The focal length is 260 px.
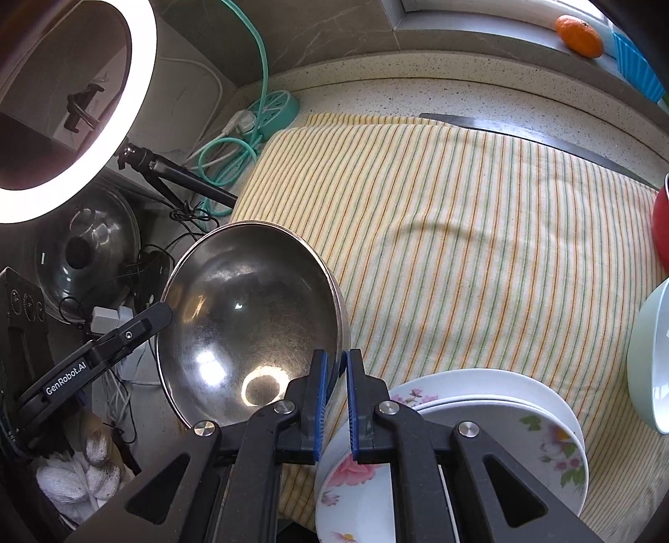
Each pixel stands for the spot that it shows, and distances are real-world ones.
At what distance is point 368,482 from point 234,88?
65.2 cm

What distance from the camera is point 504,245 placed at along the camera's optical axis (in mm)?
162

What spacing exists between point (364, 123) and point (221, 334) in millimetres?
297

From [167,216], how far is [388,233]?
462 millimetres

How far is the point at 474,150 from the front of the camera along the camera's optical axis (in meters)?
0.19

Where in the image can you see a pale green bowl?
(648, 359)

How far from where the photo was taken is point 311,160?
0.857ft

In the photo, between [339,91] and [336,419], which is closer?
[336,419]

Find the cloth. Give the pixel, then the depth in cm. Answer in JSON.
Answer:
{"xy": [459, 234], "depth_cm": 17.8}

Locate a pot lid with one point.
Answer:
(88,259)

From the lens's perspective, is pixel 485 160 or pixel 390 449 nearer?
pixel 390 449

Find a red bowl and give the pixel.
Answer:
(661,234)

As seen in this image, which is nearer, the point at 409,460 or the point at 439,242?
the point at 409,460

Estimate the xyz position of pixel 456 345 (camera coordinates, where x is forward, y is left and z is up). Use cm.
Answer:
(16.5, -8.5, -3.9)

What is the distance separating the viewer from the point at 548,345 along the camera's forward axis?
13.4cm

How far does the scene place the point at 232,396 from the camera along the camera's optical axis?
0.16 m

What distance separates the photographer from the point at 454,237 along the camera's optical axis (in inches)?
7.10

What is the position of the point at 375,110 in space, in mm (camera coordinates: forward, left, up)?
(288, -54, 245)

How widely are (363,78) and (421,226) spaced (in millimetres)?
316

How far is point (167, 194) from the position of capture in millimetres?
319

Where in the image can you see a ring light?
(70,104)

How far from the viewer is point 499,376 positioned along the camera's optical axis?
0.410ft
